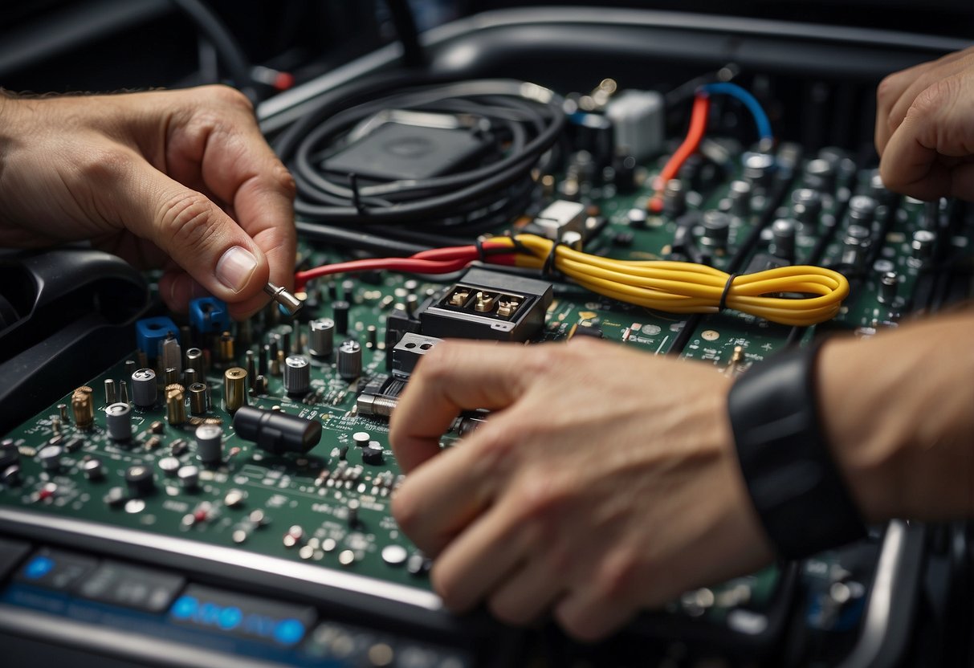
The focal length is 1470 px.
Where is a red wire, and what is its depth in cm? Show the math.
Position in the image: (682, 149)
Edge pixels: (652, 210), (709, 97)
Span in the image = sqrt((709 - 652)^2 + (210 - 97)^2) = 127 px
Physical span ≈ 6.7 cm
Distance = focal length * physical span / span in the image = 1470 * 6.7 / 127 = 77.6 cm
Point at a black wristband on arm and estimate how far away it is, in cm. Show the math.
Position in the image: (790, 458)
Edge pixels: (763, 362), (817, 551)
Span in the image = sqrt((817 - 763)^2 + (551 - 362)^2) = 197 px
Physical span ≈ 6.0 cm
Distance = focal length * physical span / span in the image = 1470 * 6.0 / 197 = 44.8 cm
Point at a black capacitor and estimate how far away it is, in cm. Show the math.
Position in the image: (277, 430)
Edge pixels: (234, 421), (320, 439)
Span in the image = sqrt((320 - 234)^2 + (439 - 421)^2) = 88 px
Physical span ≈ 3.2 cm
Distance = focal length * physical span / span in the image = 1470 * 3.2 / 88 = 53.5 cm
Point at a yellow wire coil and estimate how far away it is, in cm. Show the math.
Position in the image: (696, 284)
Edge pixels: (498, 241), (840, 302)
Span in the image = sqrt((840 - 498)^2 + (302 - 241)^2) = 347 px
Physical span ≈ 14.5 cm
Distance = focal length * physical span / span in the image = 1470 * 14.5 / 347 = 61.4 cm
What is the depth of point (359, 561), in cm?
49.2
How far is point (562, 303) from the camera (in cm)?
64.1
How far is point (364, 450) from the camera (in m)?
0.539
